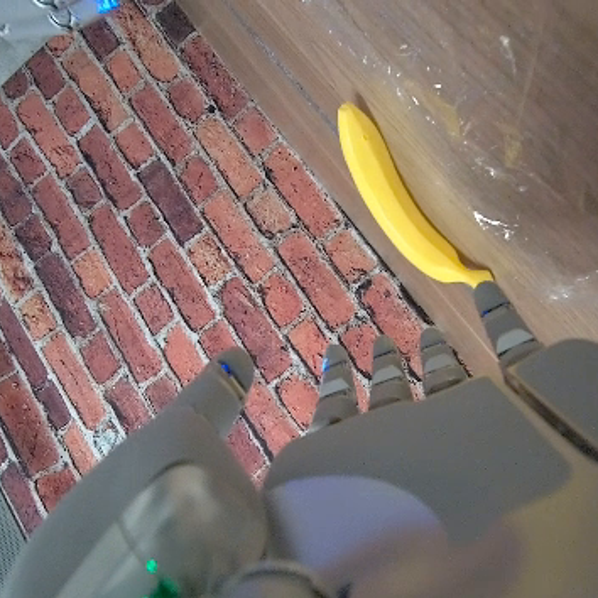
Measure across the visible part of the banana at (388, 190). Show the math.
True size: about 15.4 cm
Opposite edges: (338, 125), (459, 281)
Size in pixels = sqrt((459 - 338)^2 + (281 - 125)^2) = 197 px
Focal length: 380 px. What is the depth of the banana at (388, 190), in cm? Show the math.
Depth = focal length * true size / size in pixels = 380 * 15.4 / 197 = 29.7 cm
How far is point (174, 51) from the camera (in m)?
0.764
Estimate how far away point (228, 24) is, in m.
0.507
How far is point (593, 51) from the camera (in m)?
0.117
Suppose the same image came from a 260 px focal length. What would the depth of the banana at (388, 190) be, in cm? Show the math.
Depth = focal length * true size / size in pixels = 260 * 15.4 / 197 = 20.3 cm
